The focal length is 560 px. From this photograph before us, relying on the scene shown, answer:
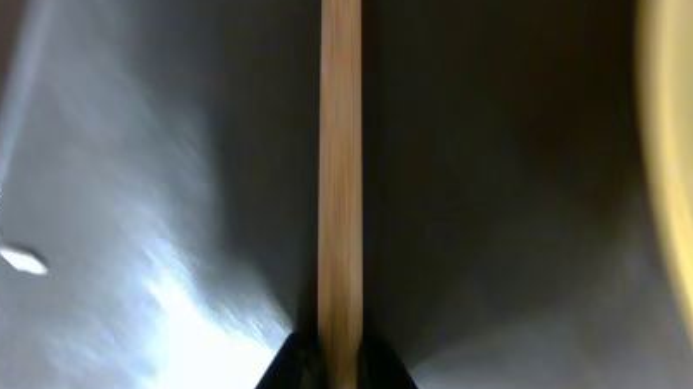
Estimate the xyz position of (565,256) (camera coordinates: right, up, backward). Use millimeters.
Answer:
(34, -9, -88)

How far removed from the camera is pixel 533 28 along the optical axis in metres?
0.075

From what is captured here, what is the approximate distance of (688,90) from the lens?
0.076 meters

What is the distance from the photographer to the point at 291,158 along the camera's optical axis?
83 millimetres

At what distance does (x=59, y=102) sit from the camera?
3.17 inches

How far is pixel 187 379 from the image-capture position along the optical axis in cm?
10.0

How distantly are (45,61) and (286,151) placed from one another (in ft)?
0.120

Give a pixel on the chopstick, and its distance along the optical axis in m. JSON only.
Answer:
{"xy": [341, 111], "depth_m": 0.080}

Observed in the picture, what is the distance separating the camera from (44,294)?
0.094 metres

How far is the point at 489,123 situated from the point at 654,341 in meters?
0.048

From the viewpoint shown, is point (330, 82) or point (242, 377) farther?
point (242, 377)

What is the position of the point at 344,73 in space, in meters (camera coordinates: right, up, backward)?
(0.000, 0.017, -0.078)

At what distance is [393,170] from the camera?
0.271 feet

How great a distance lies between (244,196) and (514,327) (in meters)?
0.049

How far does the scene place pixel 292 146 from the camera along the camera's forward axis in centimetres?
8.2
